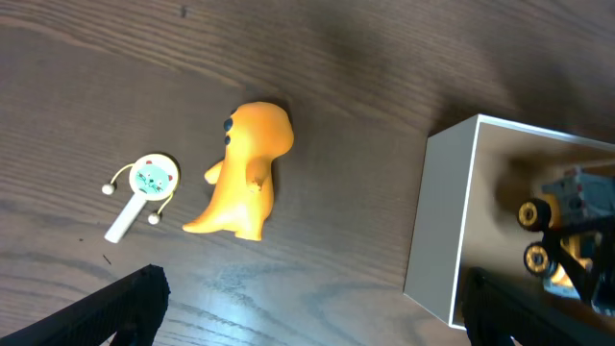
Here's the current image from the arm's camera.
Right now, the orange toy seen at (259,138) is 21.8 centimeters from the gripper tips.
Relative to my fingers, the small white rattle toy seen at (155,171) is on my left.
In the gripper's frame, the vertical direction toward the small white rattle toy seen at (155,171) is down.
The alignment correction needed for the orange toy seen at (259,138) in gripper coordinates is 4.8 centimeters to the left and 2.9 centimeters down.
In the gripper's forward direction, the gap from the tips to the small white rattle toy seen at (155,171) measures 23.1 centimeters.
